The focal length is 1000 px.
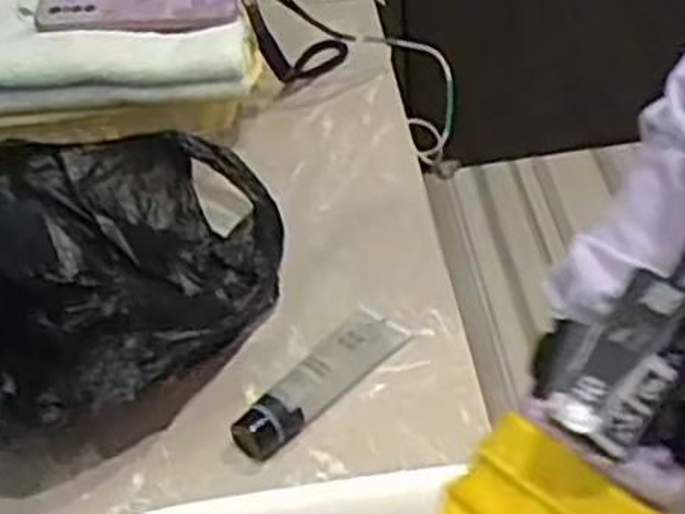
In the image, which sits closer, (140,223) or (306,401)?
(306,401)

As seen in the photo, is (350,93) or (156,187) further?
(350,93)

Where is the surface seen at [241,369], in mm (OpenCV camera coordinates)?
(-68, 75, 671)

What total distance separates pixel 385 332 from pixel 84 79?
0.297 metres

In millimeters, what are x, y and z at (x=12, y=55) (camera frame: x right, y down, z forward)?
(-250, -153, 752)

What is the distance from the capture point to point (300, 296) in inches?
27.65

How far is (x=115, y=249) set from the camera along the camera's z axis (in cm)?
73.9

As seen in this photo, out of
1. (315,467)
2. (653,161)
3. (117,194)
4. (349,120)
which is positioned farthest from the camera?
(349,120)

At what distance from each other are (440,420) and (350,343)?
0.078 meters

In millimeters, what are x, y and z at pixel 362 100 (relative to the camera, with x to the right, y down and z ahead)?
(18, -138, 886)

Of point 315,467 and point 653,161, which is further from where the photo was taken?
point 315,467

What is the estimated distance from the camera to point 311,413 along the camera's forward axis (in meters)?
0.631

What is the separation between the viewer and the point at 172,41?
77.4cm

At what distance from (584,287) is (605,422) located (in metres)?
0.075

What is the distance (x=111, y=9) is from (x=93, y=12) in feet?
0.052

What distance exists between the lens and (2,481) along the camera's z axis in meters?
0.614

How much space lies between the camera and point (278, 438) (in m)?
0.612

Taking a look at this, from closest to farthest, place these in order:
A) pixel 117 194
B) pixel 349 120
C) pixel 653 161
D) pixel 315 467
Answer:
pixel 653 161 < pixel 315 467 < pixel 117 194 < pixel 349 120

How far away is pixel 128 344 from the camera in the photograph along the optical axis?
0.593m

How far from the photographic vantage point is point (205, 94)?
0.782 meters

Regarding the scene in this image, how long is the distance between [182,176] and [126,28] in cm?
12.3

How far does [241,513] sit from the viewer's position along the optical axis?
526 mm

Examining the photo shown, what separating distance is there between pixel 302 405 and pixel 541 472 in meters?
0.253
